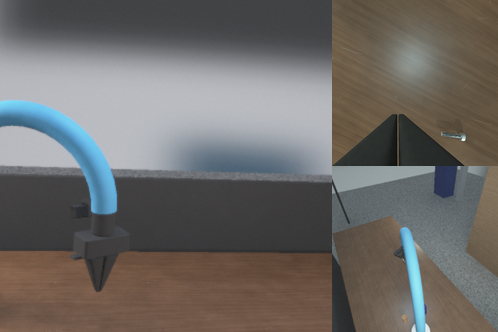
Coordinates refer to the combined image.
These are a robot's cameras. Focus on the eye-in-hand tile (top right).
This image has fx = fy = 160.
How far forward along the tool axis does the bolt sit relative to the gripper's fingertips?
7.9 cm in the pointing direction.
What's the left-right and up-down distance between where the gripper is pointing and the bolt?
Roughly 8.2 cm right and 6.8 cm down.
